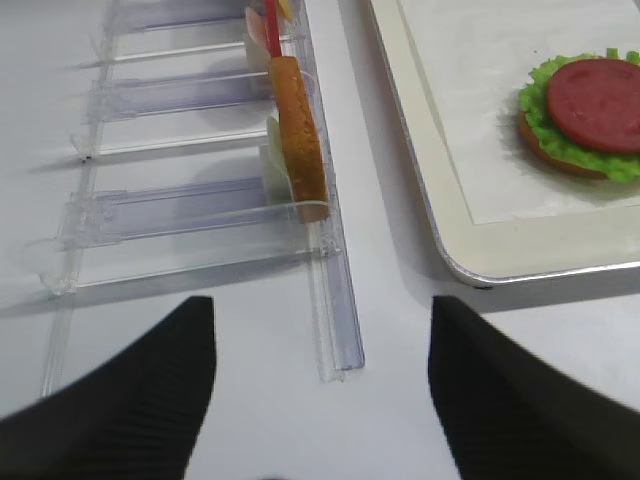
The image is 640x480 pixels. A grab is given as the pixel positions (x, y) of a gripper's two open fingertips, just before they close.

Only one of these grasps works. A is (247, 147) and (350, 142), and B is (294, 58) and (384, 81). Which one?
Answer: A

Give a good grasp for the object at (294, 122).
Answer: [[235, 120], [354, 132]]

